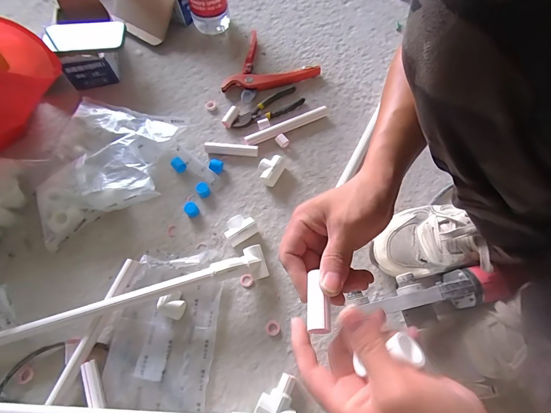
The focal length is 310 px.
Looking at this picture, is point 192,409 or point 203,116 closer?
point 192,409

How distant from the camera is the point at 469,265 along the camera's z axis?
0.454m

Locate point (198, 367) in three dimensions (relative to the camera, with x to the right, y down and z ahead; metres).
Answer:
(-0.116, 0.243, 0.471)

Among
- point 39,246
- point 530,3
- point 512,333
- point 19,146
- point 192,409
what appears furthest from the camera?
point 19,146

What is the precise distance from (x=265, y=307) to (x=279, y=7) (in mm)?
716

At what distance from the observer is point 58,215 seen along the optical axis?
0.537 meters

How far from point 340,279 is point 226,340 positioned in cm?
28.9

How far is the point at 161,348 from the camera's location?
0.483 m

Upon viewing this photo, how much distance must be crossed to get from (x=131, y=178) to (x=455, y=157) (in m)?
0.467

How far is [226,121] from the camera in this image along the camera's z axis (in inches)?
24.50

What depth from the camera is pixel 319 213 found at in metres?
0.298

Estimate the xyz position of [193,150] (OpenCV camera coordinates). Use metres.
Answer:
(-0.162, -0.111, 0.621)

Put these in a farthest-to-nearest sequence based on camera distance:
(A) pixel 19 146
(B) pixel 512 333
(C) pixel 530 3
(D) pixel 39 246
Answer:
(A) pixel 19 146 → (D) pixel 39 246 → (B) pixel 512 333 → (C) pixel 530 3

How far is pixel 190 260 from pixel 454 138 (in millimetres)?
408

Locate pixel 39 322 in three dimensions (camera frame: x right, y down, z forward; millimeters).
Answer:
(-350, 172, 463)

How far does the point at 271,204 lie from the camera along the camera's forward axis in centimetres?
57.4

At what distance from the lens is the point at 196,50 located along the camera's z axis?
73.2 centimetres

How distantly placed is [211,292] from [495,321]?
41.0 cm

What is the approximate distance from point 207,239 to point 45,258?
0.952 feet

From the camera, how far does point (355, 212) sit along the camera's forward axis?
11.03 inches

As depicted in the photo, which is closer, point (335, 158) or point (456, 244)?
point (456, 244)

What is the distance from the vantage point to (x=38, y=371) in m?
0.480

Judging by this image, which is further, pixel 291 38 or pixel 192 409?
pixel 291 38
